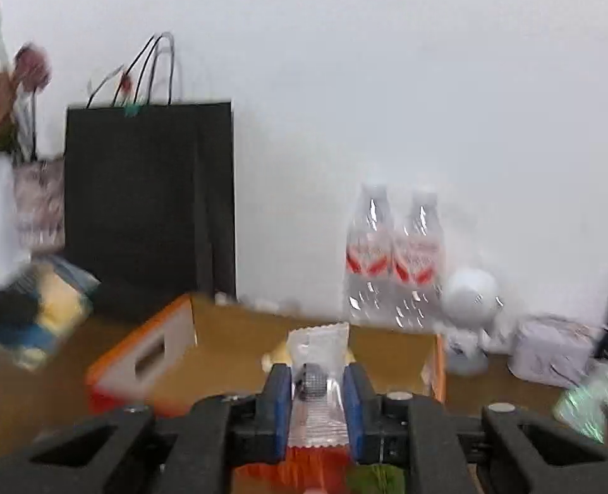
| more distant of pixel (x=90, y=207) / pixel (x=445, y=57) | Pixel (x=90, y=207). |
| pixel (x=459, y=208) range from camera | 60.7 cm. |
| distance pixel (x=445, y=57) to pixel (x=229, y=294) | 46.6 cm. |
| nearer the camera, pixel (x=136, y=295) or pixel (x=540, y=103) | Pixel (x=540, y=103). |
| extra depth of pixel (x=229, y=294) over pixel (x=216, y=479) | 65.9 cm. |
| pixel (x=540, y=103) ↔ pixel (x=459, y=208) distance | 18.1 cm. |
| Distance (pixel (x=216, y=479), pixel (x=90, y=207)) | 66.5 cm. |
